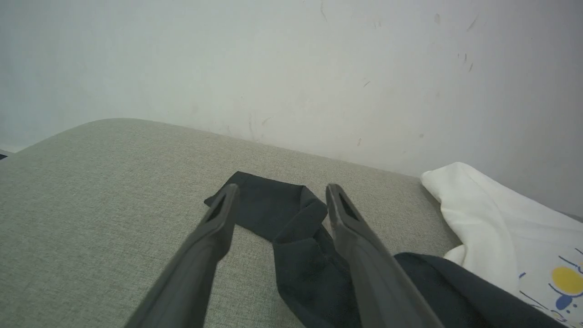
| the surface at (101,277) camera distance | 16.6 cm. |
| the surface at (136,175) observed depth | 27.2 cm. |
| est. distance the surface at (400,214) to the surface at (136,175) | 33.3 cm. |
| farther one between the surface at (486,37) and the surface at (202,199) | The surface at (486,37). |
| the surface at (248,212) to the surface at (270,244) straight line | 4.4 cm. |
| sensor-to-surface at (400,214) distance | 28.4 cm. |
| distance from camera to the surface at (270,244) | 21.2 cm. |
| the surface at (248,212) depth value | 23.8 cm. |
